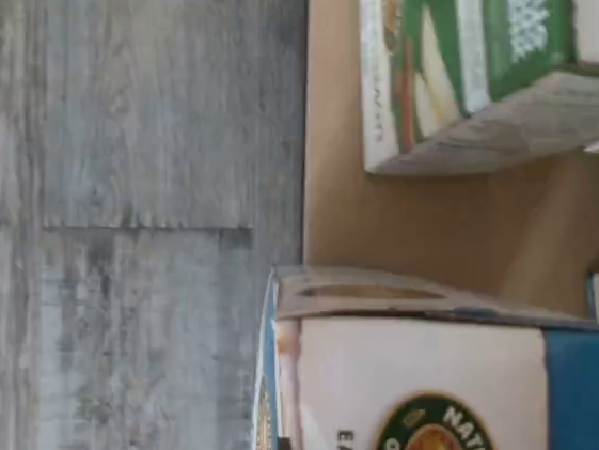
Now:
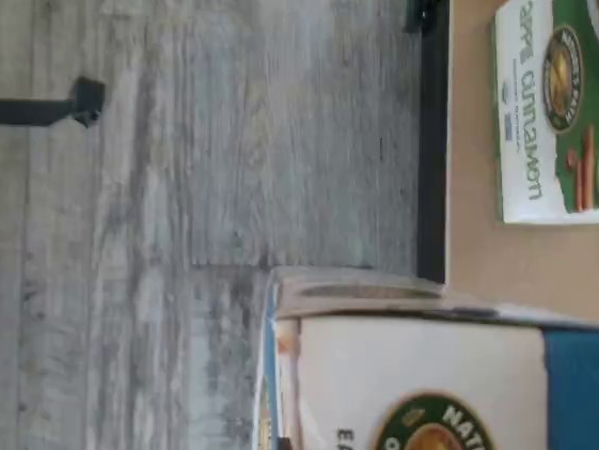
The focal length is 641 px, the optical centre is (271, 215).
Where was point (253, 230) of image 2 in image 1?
[114, 187]
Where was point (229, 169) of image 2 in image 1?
[87, 118]
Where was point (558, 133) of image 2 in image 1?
[390, 54]
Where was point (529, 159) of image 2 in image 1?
[375, 93]
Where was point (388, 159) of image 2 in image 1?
[269, 107]
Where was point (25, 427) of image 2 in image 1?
out of view
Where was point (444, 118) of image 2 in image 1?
[307, 52]
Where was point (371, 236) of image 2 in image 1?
[248, 195]
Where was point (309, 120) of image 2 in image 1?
[179, 62]
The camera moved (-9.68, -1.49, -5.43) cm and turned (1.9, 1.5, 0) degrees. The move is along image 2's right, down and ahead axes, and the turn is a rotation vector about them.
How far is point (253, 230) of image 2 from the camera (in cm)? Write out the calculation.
In image 1: (114, 187)
Lens distortion: small
With the camera's turn undone = (114, 187) rotated by (-1.9, -1.5, 0) degrees = (96, 208)
Parallax in x = 96 - 253 = -157 px
Pixels from centre = 96 - 271 = -175 px
Depth = (focal length * move right - pixels from centre * move ahead) / parallax = (641 * (-9.68) - (-175) * (-5.43)) / (-157) = (-6204.88 - 950.25) / (-157) = -7155.13 / (-157) = 45.6 cm
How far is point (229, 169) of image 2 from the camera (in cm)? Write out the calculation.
In image 1: (87, 118)
Lens distortion: small
With the camera's turn undone = (87, 118) rotated by (-1.9, -1.5, 0) degrees = (70, 139)
Parallax in x = 70 - 229 = -159 px
Pixels from centre = 70 - 271 = -201 px
Depth = (focal length * move right - pixels from centre * move ahead) / parallax = (641 * (-9.68) - (-201) * (-5.43)) / (-159) = (-6204.88 - 1091.43) / (-159) = -7296.31 / (-159) = 45.9 cm
